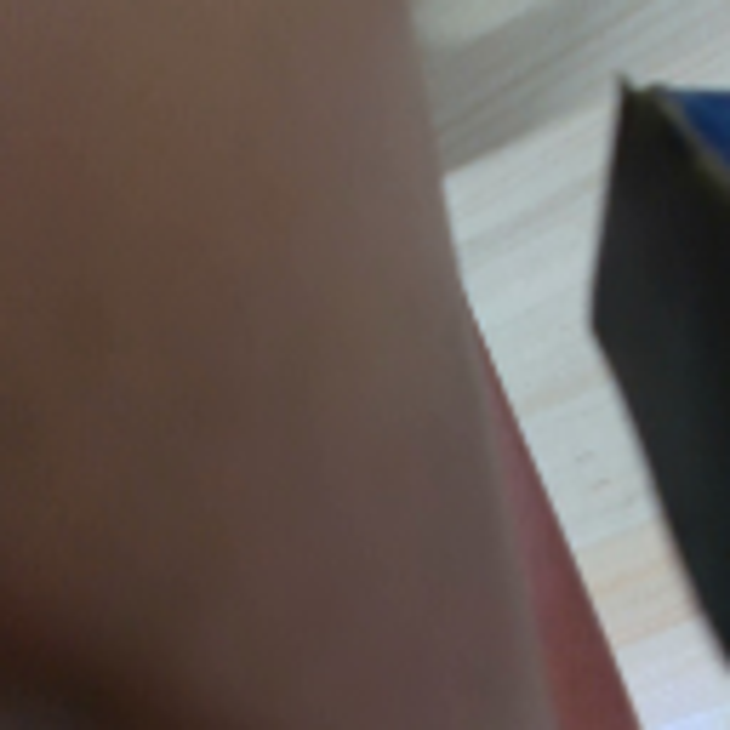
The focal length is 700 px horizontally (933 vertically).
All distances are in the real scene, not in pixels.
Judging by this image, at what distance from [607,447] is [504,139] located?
0.198 feet

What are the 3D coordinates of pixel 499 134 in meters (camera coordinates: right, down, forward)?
(0.021, -0.028, 0.114)

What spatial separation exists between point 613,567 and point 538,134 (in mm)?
89

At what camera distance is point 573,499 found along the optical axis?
156 mm

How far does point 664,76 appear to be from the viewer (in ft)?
0.365

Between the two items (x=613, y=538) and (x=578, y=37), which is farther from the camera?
(x=613, y=538)

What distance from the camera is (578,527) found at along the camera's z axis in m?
0.161

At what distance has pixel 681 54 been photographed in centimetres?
11.0

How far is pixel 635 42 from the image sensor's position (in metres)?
0.108

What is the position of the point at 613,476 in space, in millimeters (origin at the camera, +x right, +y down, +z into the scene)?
(54, 18, 153)

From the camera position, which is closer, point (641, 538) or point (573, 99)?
point (573, 99)

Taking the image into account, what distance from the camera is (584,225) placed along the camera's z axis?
0.403 ft

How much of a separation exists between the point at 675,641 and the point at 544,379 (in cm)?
8.2

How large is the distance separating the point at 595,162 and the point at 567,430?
46 mm

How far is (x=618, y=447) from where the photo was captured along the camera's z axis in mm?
150

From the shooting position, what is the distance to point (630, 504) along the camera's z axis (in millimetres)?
158

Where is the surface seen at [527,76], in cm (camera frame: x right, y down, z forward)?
(2.5, -3.3, 11.0)

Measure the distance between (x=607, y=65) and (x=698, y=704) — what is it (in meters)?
0.150

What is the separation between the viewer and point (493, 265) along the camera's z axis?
12.6cm
